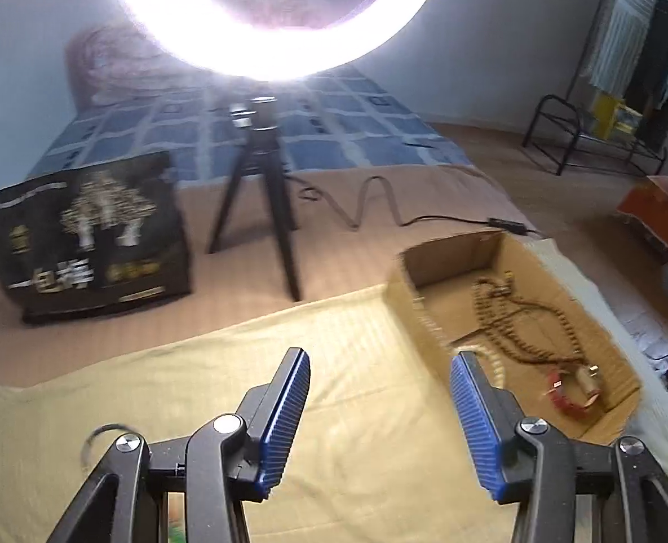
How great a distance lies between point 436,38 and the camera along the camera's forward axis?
140.2 cm

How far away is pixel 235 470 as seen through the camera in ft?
0.222

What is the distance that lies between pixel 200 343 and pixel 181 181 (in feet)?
1.058

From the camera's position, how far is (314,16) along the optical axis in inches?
8.60

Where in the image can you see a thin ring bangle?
[106, 433]

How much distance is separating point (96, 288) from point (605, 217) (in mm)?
1871

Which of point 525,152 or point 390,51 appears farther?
point 525,152

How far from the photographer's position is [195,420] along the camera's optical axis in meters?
0.256

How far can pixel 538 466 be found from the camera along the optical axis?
5.6 cm

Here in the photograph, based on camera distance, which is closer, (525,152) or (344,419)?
(344,419)

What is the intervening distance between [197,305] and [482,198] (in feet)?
1.591

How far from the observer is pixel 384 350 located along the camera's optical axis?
0.324m

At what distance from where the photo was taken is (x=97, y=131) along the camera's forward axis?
676 mm

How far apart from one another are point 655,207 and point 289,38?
1692mm

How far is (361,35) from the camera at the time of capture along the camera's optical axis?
0.241 metres

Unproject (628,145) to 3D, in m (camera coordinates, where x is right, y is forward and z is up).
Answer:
(1.930, 1.576, 0.860)

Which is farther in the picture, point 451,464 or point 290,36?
point 451,464

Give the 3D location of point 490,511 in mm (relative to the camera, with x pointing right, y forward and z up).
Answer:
(121, 214, -200)
